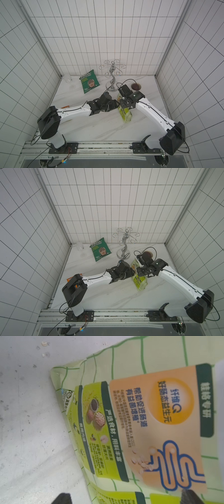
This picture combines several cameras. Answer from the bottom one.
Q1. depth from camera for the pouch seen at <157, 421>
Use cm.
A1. Around 9.8 centimetres.

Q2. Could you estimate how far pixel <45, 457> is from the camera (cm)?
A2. I'd estimate 18.4 centimetres.

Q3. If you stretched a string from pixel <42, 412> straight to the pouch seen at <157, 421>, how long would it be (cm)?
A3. It's about 12.6 centimetres.

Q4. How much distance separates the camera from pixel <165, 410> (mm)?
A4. 93 millimetres, roughly.

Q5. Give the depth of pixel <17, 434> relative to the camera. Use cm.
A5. Its depth is about 16.4 centimetres.

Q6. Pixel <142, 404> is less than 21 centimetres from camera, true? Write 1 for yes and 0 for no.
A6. 1

